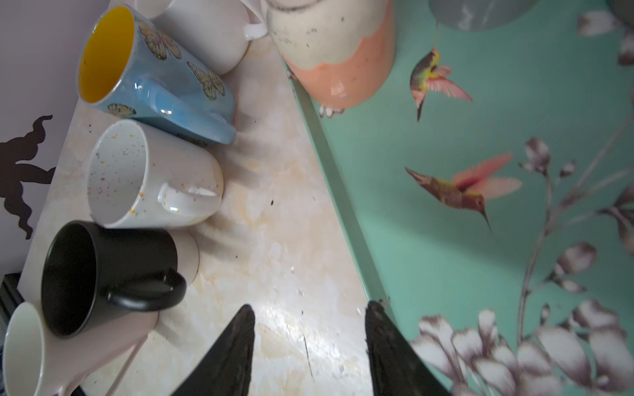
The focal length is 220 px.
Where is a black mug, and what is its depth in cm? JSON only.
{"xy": [111, 274], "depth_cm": 17.5}
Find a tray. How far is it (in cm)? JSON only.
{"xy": [546, 84], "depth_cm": 15.4}
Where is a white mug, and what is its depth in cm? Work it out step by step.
Position in the image: (155, 182)
Edges: (155, 128), (155, 227)
Apparent size = 227 - 128 = 99 px
Physical size ≈ 8.3 cm
Depth = focal length * physical size / apparent size = 220 * 8.3 / 99 = 18.4 cm
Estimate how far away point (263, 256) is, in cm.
23.1
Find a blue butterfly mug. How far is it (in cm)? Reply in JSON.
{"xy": [142, 79], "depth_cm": 17.2}
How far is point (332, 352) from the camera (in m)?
0.19
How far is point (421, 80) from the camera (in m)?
0.19
